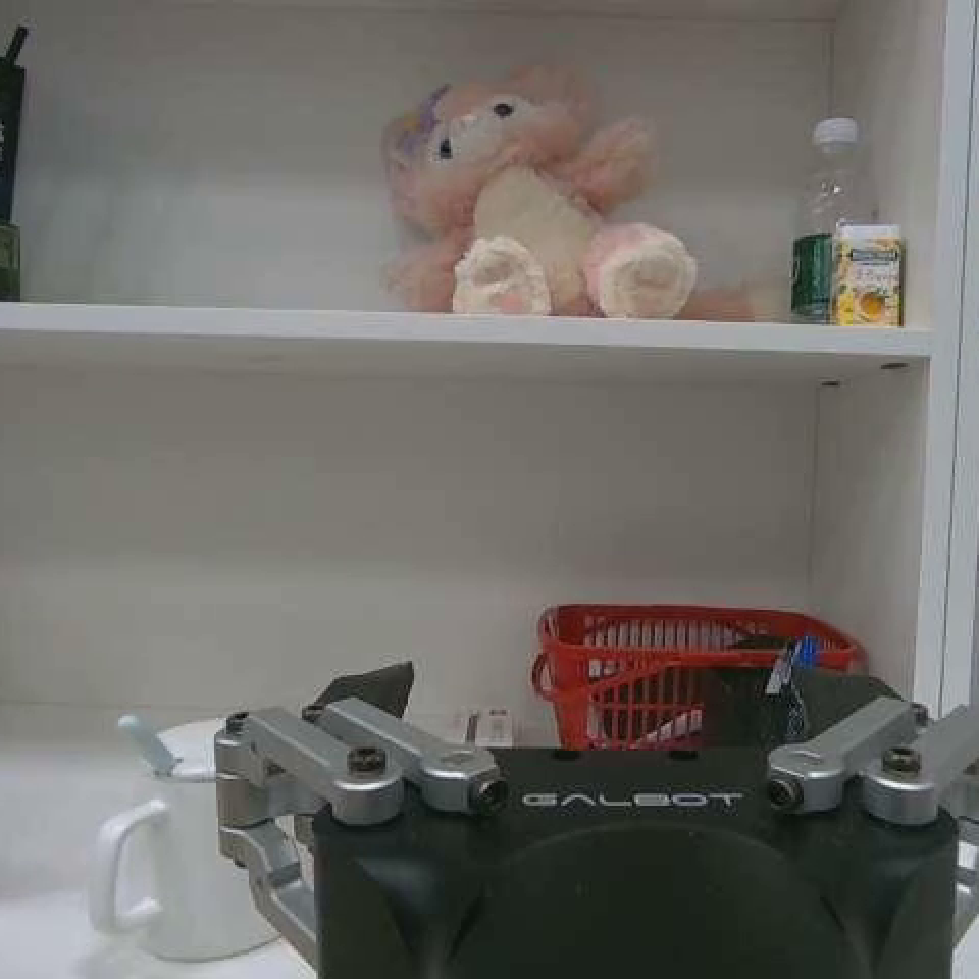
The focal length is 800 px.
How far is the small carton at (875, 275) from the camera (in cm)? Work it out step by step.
Physical size ~ 4.5 cm
Edge pixels: (834, 274), (899, 276)
Size in the image = sqrt((899 - 834)**2 + (276 - 274)**2) = 65 px
Distance = focal length * physical size / size in the image = 800 * 4.5 / 65 = 55.4 cm
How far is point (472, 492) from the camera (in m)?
0.760
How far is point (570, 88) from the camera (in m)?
0.685
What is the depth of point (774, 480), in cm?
76.4
